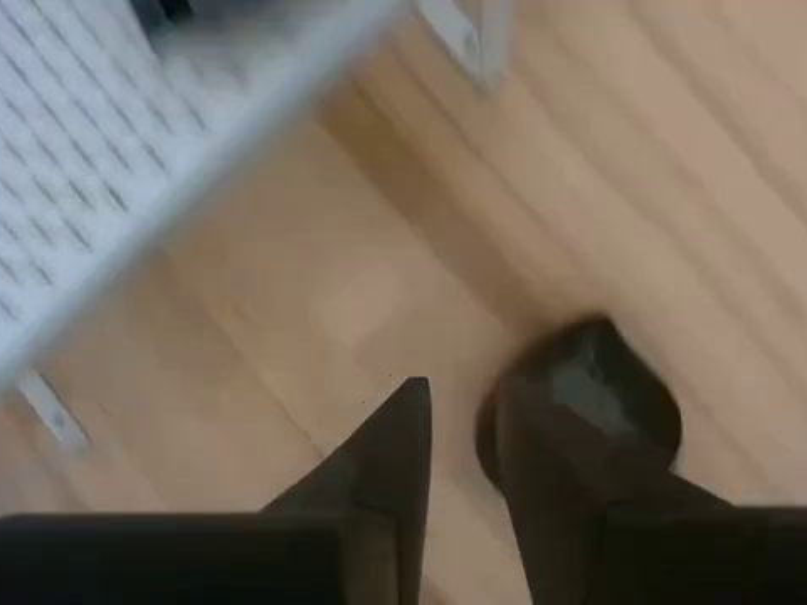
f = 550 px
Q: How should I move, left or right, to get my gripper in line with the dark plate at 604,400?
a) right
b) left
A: a
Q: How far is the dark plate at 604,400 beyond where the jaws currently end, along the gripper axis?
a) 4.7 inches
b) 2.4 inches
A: a
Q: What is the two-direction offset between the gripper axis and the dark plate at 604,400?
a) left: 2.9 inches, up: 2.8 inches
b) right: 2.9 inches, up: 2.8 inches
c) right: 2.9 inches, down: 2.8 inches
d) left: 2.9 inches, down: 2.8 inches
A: c
